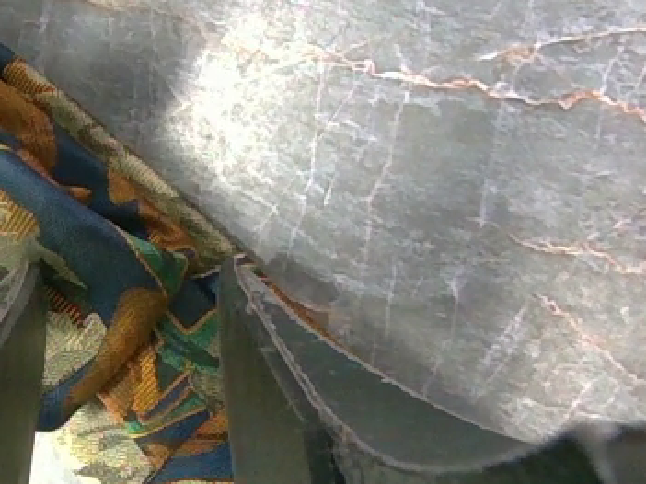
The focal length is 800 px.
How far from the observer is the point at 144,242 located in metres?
0.143

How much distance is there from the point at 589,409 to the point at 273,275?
6.1 centimetres

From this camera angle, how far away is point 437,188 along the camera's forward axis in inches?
6.19

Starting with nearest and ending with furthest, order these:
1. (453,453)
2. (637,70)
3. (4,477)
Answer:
(453,453)
(4,477)
(637,70)

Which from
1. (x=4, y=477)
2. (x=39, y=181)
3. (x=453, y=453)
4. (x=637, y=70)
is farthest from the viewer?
(x=637, y=70)

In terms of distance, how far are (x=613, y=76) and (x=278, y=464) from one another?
0.098 m

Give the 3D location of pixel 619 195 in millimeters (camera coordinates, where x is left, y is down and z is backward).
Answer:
(-50, -8, -153)

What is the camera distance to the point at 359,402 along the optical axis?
3.51 inches

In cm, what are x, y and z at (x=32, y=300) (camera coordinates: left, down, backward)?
(4.5, 0.9, -11.9)

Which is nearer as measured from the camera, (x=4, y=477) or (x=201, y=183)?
(x=4, y=477)

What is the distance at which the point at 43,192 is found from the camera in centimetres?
12.8

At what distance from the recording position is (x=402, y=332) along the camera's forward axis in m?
0.162

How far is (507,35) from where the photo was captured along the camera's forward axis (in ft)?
0.497

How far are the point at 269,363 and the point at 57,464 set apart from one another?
0.104m

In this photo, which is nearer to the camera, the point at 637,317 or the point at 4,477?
the point at 4,477

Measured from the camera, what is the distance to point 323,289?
0.163 m

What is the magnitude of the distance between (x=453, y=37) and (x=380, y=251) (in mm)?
42

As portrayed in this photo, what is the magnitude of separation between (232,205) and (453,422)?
88 millimetres

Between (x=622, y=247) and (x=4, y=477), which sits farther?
(x=622, y=247)

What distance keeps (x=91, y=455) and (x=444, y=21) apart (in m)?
0.109

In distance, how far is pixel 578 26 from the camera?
0.492 ft

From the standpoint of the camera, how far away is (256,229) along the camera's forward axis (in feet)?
0.536

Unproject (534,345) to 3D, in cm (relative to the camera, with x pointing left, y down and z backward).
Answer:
(-3.7, 1.8, -15.8)
